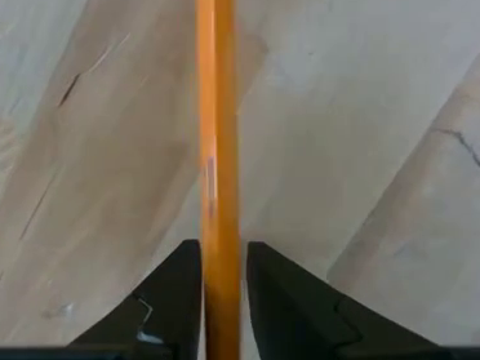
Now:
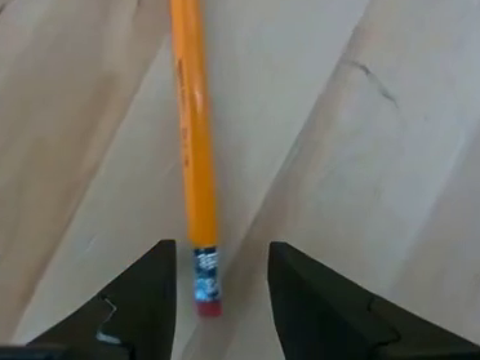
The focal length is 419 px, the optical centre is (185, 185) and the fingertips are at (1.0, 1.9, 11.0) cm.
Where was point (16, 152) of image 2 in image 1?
[90, 214]
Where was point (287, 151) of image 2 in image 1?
[362, 220]
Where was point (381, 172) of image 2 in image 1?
[467, 244]
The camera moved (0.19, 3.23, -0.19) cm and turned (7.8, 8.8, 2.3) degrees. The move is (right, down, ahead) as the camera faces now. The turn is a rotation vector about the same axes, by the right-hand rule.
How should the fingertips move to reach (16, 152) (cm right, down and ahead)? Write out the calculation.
Same point in image 1: (90, 214)
Lens distortion: small
With the camera's turn undone = (90, 214) rotated by (-7.8, -8.8, -2.3) degrees = (19, 281)
Parallax in y = 281 - 152 = 129 px
Pixels from centre = 281 - 185 = 96 px
Depth = (focal length * move down - pixels from centre * move ahead) / parallax = (419 * 3.23 - 96 * (-0.19)) / 129 = (1353.37 - (-18.24)) / 129 = 1371.61 / 129 = 10.6 cm
Right of the camera = (x - centre x) * depth / focal length = (16 - 185) * 10.6 / 419 = -4.3 cm
Down from the camera = (y - centre y) * depth / focal length = (152 - 185) * 10.6 / 419 = -0.8 cm
From the fingertips = (right, down, depth) - fingertips = (-4.3, -0.8, 10.6) - (1.0, 1.9, 11.0) = (-5.3, -2.7, -0.4) cm
Would the fingertips close on that exact spot? no
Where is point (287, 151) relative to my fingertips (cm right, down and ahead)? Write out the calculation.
Same point in image 1: (362, 220)
Lens distortion: small
With the camera's turn undone = (362, 220) rotated by (-7.8, -8.8, -2.3) degrees = (295, 270)
Parallax in y = 270 - 151 = 119 px
Pixels from centre = 270 - 185 = 85 px
Depth = (focal length * move down - pixels from centre * move ahead) / parallax = (419 * 3.23 - 85 * (-0.19)) / 119 = (1353.37 - (-16.15)) / 119 = 1369.52 / 119 = 11.5 cm
Right of the camera = (x - centre x) * depth / focal length = (287 - 185) * 11.5 / 419 = 2.8 cm
Down from the camera = (y - centre y) * depth / focal length = (151 - 185) * 11.5 / 419 = -0.9 cm
From the fingertips = (right, down, depth) - fingertips = (2.8, -0.9, 11.5) - (1.0, 1.9, 11.0) = (1.8, -2.8, 0.5) cm
Would the fingertips close on that exact spot? no
